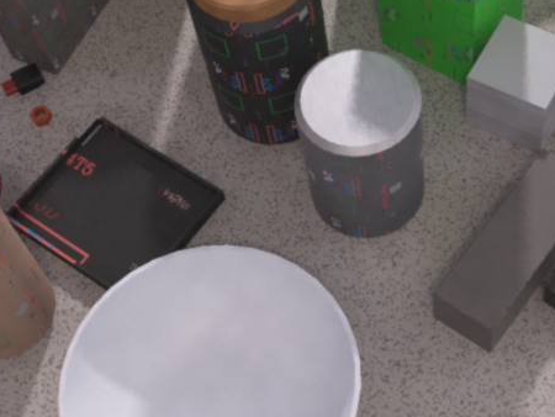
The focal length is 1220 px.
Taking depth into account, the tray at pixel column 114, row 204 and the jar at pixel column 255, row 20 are 18 cm apart.
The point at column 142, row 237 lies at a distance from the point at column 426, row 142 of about 20 cm.
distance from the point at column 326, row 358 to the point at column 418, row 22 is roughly 23 cm
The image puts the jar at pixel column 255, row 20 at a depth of 71 cm.
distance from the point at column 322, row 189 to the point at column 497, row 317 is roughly 13 cm
